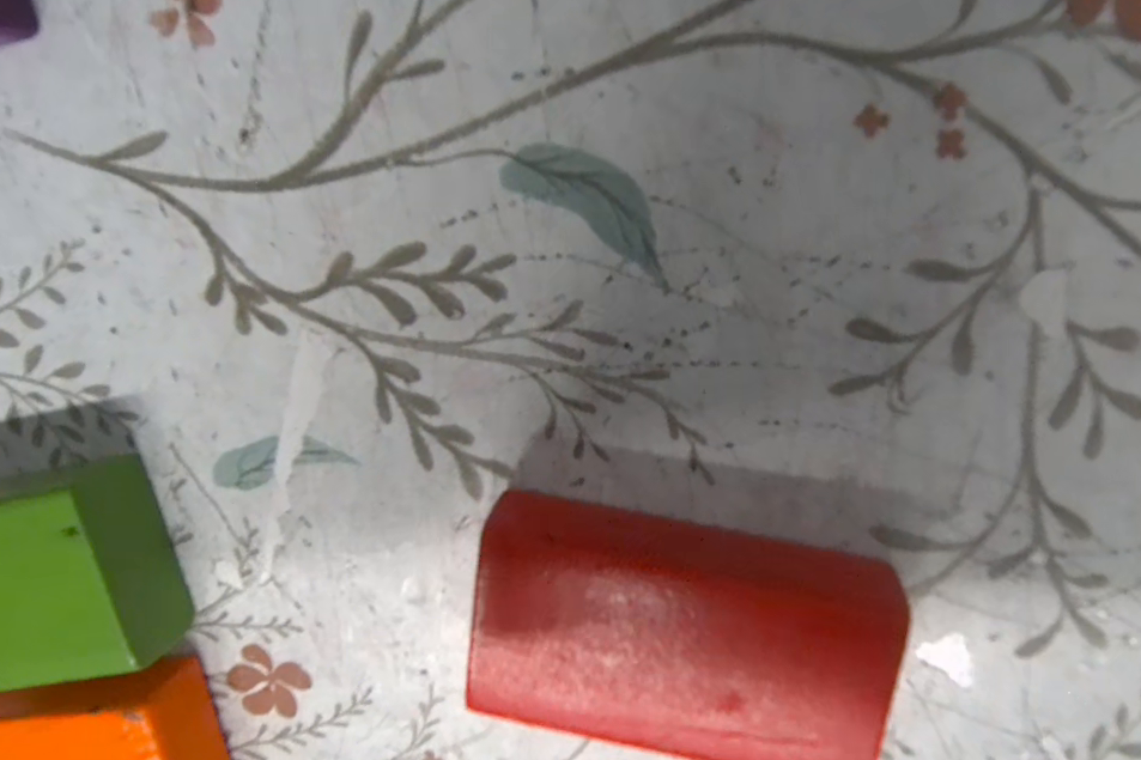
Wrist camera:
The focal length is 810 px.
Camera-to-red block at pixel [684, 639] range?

11.1 cm.

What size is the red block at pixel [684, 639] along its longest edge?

5.9 cm.

